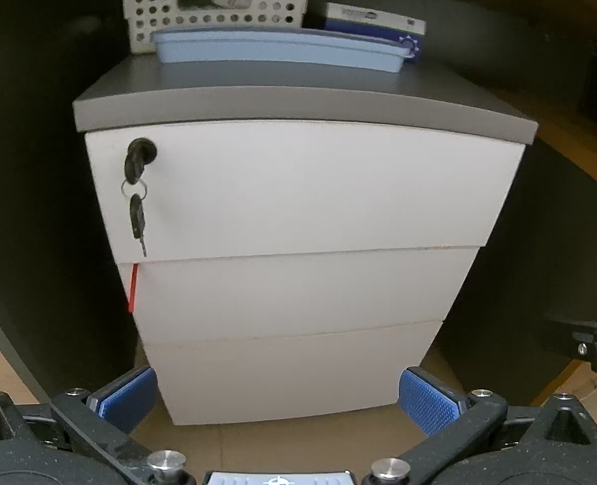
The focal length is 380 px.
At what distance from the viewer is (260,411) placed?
0.56 metres

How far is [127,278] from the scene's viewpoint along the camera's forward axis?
1.098ft

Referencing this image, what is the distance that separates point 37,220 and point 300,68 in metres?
0.29

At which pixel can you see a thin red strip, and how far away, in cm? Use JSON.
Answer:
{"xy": [132, 289], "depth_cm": 32.1}

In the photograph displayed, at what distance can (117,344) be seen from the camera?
21.93 inches

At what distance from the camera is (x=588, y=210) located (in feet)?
1.26

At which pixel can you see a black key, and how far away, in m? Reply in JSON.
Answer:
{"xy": [139, 156], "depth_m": 0.244}

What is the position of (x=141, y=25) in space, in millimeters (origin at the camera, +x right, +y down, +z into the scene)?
(-168, -247, 345)

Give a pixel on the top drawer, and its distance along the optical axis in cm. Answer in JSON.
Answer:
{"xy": [310, 183], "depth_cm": 31.0}

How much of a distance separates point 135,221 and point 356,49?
0.821 ft

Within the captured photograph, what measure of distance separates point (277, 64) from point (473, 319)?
0.57m

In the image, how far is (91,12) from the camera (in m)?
0.40

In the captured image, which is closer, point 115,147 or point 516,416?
point 516,416

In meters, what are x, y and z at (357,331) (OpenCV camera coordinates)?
(0.074, 0.110, 0.459)

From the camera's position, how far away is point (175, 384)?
471 mm

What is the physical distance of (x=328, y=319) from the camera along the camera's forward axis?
0.43m

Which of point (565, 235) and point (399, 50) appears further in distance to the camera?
point (565, 235)

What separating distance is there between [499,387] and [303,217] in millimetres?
507

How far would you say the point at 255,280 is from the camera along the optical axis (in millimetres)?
374

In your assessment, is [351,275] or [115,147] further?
[351,275]
